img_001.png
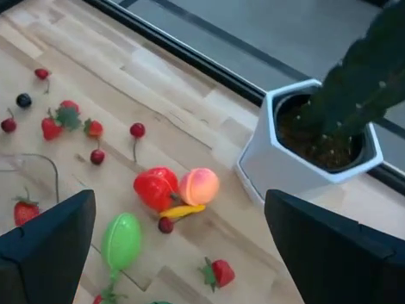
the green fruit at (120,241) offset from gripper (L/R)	left: 6 cm
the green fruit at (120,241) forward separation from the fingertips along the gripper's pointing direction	19 cm
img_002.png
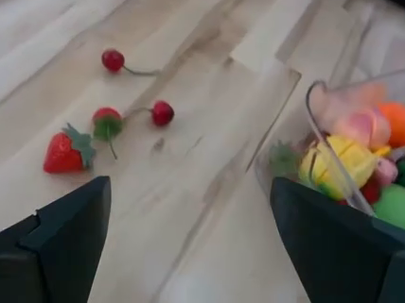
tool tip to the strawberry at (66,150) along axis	13 cm
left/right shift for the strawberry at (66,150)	left: 9 cm
